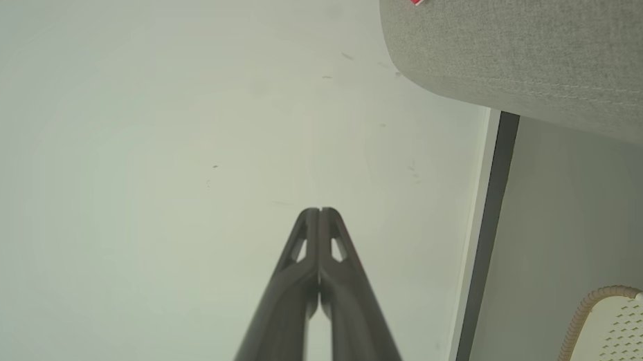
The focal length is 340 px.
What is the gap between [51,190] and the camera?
61.6cm

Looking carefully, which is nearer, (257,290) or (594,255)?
(594,255)

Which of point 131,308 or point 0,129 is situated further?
point 131,308

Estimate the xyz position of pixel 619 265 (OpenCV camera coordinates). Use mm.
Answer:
(436, 124, 453)

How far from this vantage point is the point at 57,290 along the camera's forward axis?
2.259ft

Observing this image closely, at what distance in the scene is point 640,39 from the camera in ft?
0.41

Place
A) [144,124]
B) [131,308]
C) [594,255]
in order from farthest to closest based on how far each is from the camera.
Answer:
[131,308]
[144,124]
[594,255]

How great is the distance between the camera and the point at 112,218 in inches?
25.55

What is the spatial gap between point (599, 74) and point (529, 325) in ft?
2.17

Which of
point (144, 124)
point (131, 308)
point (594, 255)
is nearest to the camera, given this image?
point (594, 255)

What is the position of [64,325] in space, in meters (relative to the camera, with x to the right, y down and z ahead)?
(-0.577, 0.323, 0.720)

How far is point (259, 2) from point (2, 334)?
888 millimetres

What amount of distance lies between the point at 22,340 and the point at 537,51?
105.3 cm

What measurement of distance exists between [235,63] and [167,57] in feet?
0.36

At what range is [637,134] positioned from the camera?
0.17 m

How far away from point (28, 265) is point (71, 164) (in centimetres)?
25.1

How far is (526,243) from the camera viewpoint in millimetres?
645

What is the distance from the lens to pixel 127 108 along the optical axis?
1.918 feet

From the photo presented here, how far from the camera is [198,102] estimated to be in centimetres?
59.3

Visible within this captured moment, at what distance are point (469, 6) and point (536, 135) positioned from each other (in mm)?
493

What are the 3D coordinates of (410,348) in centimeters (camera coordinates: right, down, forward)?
(23.5, 44.8, 85.0)

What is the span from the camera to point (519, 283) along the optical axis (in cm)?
66.6
